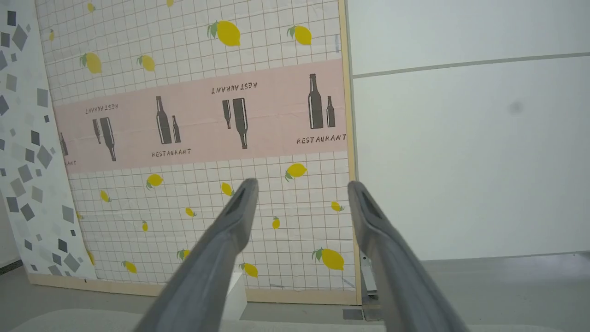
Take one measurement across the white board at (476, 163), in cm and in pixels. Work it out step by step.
True size ≈ 77.2 cm
Edges: (471, 66), (482, 256)
Apparent size = √((482 − 471)² + (256 − 66)²) = 190 px
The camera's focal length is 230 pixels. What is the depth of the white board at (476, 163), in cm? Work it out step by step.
Distance = focal length × true size ÷ apparent size = 230 × 77.2 ÷ 190 = 93.5 cm
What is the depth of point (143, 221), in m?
0.972
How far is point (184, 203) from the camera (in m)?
0.923
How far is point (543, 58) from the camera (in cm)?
78.4
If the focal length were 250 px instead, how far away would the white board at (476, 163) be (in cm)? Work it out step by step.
Distance = focal length × true size ÷ apparent size = 250 × 77.2 ÷ 190 = 101.6 cm
